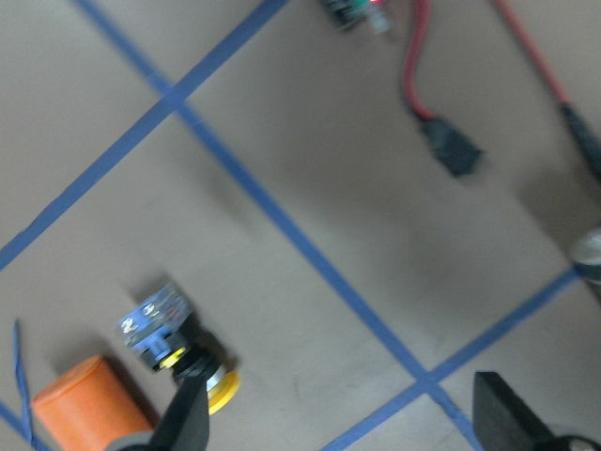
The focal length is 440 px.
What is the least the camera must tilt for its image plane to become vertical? ~80 degrees.
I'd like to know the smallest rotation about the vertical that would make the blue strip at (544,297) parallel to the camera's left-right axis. ~41 degrees.
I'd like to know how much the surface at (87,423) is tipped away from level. ~19 degrees.
